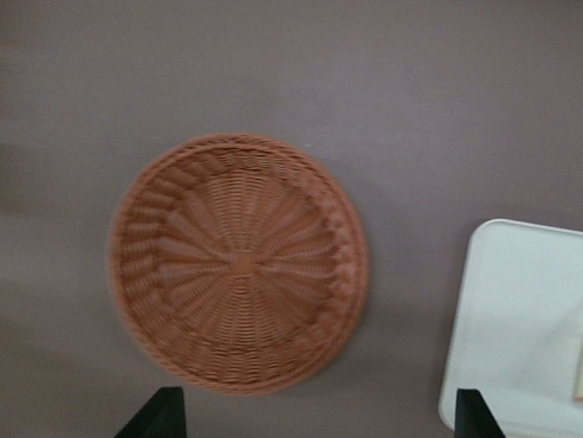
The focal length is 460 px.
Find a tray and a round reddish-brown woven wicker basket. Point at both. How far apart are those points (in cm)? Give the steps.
Tray: pixel (532, 281), depth: about 55.2 cm
Round reddish-brown woven wicker basket: pixel (240, 249), depth: about 54.7 cm
Gap across the image: about 35.3 cm
Depth gap = 55.2 - 54.7 = 0.5 cm
Straight-line distance = sqrt(gap across the image^2 + depth gap^2) = sqrt(35.3^2 + 0.5^2) = 35.3 cm
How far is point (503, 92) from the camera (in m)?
0.54
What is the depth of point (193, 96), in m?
0.55
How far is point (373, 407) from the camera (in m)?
0.57
